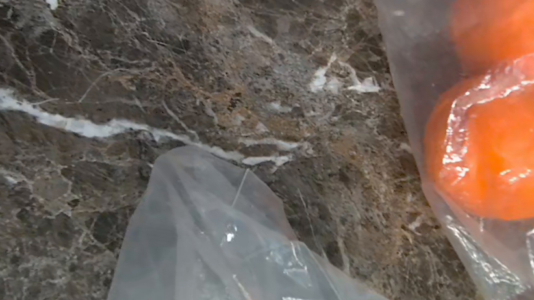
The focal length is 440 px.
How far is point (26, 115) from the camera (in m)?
0.207
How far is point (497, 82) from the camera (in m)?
0.214
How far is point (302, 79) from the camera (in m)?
0.250
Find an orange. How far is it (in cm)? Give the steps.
Pixel: (507, 155)
Endpoints: (500, 219), (510, 94)
Size in the image = sqrt((510 - 500)^2 + (219 - 94)^2) = 125 px
Physical size ≈ 5.7 cm
Depth = focal length * physical size / size in the image = 440 * 5.7 / 125 = 20.1 cm
